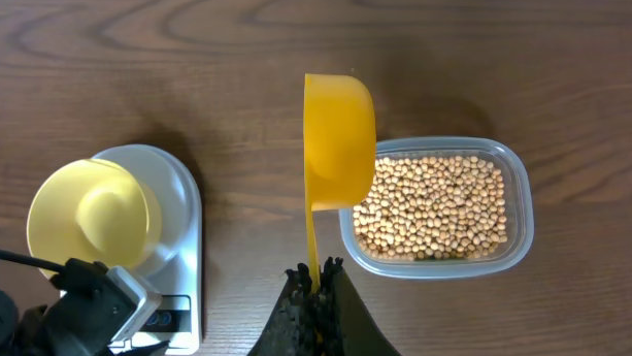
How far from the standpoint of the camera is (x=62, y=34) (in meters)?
0.419

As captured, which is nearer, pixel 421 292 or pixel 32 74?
pixel 421 292

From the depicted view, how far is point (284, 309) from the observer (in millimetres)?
72

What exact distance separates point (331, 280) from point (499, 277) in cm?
33.1

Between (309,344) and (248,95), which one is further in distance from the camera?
(248,95)

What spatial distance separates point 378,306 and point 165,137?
306 mm

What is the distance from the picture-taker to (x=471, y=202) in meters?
0.307

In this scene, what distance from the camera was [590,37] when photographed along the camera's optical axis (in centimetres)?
37.7

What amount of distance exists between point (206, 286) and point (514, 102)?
1.294ft

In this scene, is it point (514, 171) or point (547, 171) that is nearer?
point (514, 171)

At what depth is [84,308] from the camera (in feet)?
0.756

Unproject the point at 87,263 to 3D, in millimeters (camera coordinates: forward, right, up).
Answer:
(238, -167, -63)

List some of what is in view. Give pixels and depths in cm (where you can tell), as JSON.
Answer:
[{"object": "scale", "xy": [183, 217], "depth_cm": 33.9}, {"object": "clear tub", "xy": [523, 217]}, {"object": "scoop", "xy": [338, 133]}]

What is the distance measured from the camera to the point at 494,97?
37.3cm

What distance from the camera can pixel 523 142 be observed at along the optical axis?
1.196ft

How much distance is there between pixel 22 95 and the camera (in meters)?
0.411

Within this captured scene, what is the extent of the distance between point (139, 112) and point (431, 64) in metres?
0.348

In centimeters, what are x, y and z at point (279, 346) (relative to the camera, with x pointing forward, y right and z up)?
(6.0, -0.7, -3.0)
